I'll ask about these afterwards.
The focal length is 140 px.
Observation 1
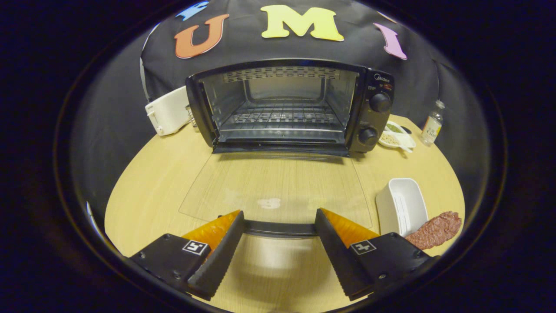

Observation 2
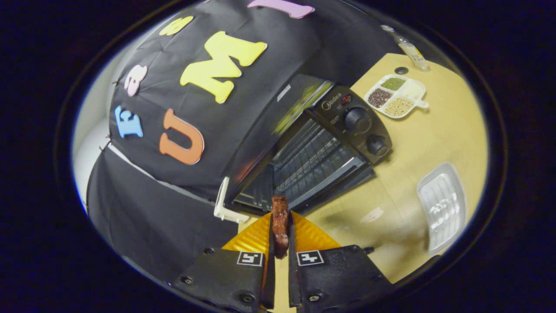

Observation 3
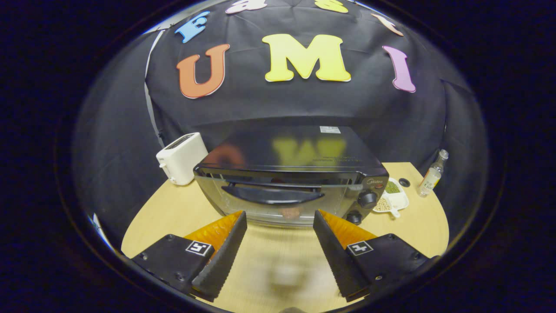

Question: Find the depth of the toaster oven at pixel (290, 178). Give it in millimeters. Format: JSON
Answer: {"result_mm": 197}

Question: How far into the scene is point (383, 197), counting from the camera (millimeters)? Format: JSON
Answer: {"result_mm": 308}

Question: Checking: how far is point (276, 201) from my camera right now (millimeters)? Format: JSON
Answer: {"result_mm": 188}

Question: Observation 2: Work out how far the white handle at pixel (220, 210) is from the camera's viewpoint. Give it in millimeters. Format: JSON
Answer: {"result_mm": 508}

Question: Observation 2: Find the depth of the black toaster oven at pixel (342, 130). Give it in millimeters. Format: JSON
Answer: {"result_mm": 166}

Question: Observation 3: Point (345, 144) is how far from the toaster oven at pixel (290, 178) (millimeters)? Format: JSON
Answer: {"result_mm": 145}

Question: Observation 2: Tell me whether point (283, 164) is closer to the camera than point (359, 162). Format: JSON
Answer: {"result": false}

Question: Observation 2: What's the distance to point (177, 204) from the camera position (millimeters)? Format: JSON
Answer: {"result_mm": 725}

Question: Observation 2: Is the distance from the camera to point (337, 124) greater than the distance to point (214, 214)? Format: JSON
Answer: {"result": false}

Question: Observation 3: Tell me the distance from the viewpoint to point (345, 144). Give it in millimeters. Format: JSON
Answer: {"result_mm": 257}

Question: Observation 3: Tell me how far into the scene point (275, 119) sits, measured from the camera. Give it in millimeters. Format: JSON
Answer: {"result_mm": 575}

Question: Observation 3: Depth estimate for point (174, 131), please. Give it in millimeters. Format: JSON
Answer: {"result_mm": 616}

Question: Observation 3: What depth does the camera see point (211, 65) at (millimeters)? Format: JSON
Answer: {"result_mm": 448}

